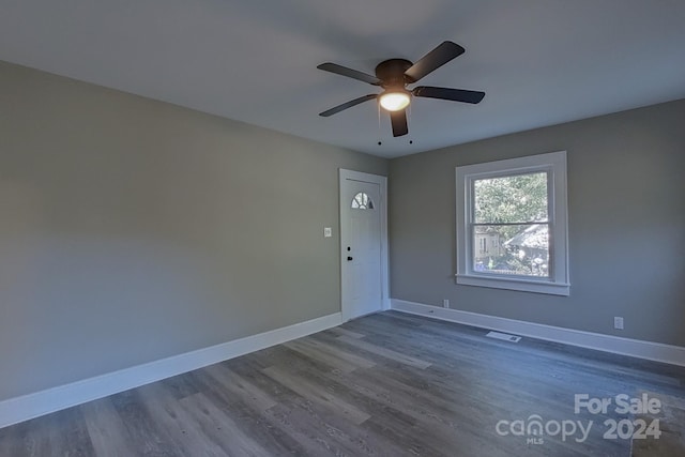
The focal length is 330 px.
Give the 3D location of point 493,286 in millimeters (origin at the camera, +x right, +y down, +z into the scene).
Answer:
(1980, 756, 4305)

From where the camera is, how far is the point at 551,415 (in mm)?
2340

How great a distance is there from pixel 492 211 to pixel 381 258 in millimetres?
1829

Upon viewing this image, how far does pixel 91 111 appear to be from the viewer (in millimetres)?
2666

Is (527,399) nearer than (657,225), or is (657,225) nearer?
(527,399)

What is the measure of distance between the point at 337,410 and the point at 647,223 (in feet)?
11.5

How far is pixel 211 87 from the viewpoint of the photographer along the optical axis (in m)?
2.75

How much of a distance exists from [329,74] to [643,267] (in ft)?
11.8

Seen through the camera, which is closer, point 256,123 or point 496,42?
point 496,42

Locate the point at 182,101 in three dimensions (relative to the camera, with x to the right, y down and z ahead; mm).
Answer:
(-1474, -1173, 3033)

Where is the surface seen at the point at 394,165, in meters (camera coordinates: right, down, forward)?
(0.85, -1.04, 5.41)

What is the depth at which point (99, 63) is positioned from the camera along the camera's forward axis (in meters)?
2.34

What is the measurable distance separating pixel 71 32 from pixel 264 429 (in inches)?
110

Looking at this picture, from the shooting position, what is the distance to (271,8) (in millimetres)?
1781

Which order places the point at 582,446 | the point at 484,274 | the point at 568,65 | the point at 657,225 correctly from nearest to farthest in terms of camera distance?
the point at 582,446 → the point at 568,65 → the point at 657,225 → the point at 484,274

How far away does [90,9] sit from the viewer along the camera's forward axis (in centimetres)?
177

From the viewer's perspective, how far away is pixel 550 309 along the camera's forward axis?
3875 mm

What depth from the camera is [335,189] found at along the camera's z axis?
15.2 feet

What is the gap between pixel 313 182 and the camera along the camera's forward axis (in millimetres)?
4359

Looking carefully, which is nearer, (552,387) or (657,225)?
(552,387)

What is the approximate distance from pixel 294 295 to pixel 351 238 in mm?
1263

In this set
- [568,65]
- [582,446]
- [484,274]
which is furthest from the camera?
[484,274]

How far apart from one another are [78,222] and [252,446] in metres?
2.15
